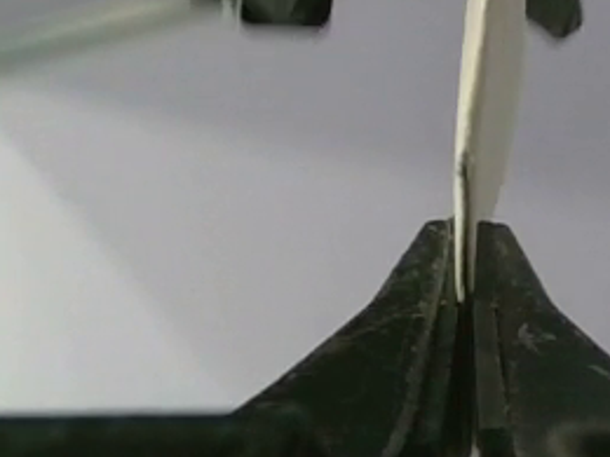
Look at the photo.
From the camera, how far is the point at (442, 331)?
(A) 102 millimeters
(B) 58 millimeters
A
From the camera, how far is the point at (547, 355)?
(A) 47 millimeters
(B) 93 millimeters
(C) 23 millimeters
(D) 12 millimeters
B
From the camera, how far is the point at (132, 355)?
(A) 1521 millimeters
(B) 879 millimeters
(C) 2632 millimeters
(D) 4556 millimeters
B
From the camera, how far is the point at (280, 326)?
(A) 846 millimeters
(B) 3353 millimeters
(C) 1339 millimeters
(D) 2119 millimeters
A
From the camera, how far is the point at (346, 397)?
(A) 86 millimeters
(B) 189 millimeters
A
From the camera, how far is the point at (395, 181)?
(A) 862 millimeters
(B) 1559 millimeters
A
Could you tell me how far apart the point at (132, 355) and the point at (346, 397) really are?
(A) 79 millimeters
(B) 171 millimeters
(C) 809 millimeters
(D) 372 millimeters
C
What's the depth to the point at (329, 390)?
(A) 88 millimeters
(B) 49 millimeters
A
